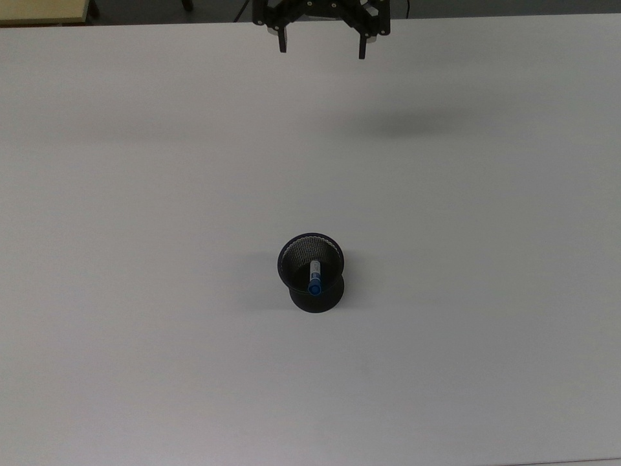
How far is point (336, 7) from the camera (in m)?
0.607
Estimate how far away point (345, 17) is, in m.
0.624
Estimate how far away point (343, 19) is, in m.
0.625
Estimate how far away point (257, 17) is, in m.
0.630
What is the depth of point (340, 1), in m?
0.610
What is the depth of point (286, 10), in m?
0.623
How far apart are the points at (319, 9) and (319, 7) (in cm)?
0.3
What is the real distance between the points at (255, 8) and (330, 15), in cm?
8.0
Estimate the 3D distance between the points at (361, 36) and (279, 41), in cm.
9.6
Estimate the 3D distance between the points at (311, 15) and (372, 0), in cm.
6.9
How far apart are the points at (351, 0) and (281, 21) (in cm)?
8.4
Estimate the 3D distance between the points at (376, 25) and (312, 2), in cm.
7.7
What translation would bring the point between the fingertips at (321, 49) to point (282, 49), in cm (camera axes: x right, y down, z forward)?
-4.5, 0.4, -1.4
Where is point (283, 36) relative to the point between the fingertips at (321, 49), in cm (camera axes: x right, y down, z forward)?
-4.0, -0.6, -2.9
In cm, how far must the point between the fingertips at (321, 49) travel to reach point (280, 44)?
5.0
